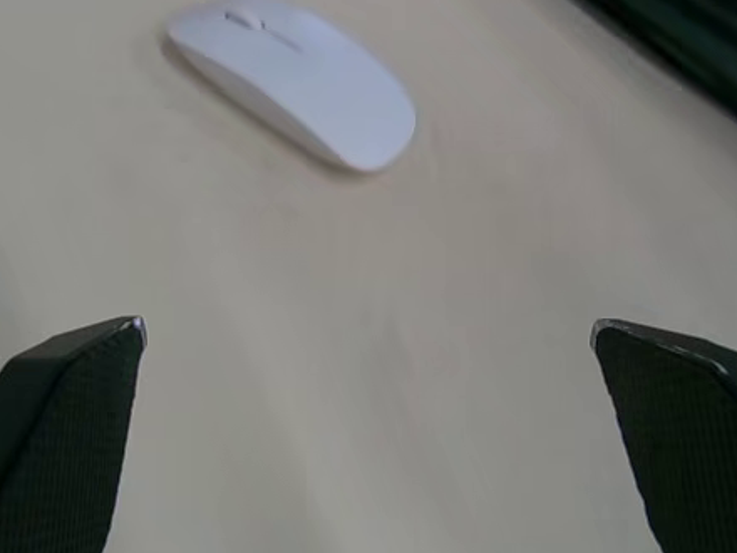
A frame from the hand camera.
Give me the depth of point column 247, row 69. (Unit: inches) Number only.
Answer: 10.6
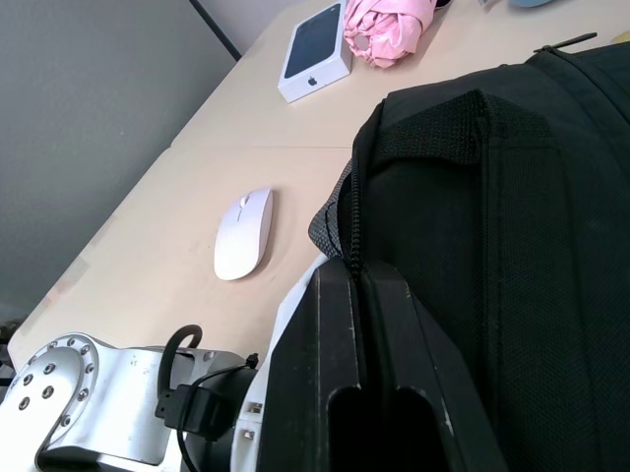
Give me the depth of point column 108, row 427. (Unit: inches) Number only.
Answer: 6.7
